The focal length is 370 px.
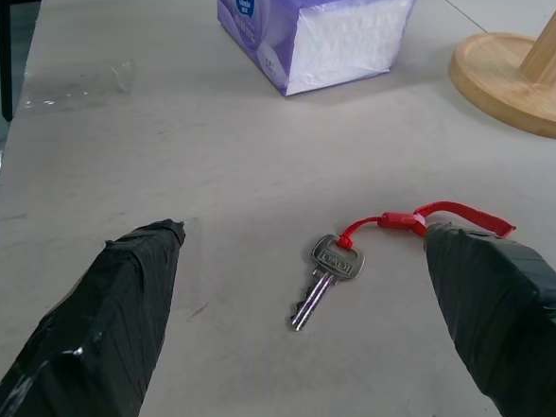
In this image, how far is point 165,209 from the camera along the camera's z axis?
7.53 inches

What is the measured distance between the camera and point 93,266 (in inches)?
2.72

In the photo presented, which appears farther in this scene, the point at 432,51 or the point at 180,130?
the point at 432,51

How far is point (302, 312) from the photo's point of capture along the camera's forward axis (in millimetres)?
162

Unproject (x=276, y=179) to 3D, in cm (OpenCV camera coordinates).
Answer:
(-0.1, -1.7, 21.1)

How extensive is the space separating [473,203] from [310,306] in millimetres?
116

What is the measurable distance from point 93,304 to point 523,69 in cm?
33.6

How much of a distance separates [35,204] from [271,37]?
0.578 feet

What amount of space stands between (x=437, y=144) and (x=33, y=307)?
9.49 inches

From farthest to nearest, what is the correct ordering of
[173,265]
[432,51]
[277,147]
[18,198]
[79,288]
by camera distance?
[432,51] → [277,147] → [18,198] → [173,265] → [79,288]

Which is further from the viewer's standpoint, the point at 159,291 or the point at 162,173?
the point at 162,173

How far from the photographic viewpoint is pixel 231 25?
0.293 meters

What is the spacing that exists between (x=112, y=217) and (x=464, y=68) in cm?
26.9

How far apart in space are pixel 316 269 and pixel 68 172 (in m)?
0.144

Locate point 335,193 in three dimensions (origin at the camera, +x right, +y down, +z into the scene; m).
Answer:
(0.031, -0.008, 0.208)

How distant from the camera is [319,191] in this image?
208 mm

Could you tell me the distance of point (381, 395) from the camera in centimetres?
14.4

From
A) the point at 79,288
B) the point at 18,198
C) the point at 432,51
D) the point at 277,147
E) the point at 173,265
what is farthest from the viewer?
the point at 432,51

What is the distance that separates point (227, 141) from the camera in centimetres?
22.8

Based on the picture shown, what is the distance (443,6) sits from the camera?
1.232 ft

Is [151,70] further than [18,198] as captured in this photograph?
Yes

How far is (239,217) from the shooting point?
0.192 metres

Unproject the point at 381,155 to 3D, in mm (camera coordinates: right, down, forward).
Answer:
(64, -33, 232)
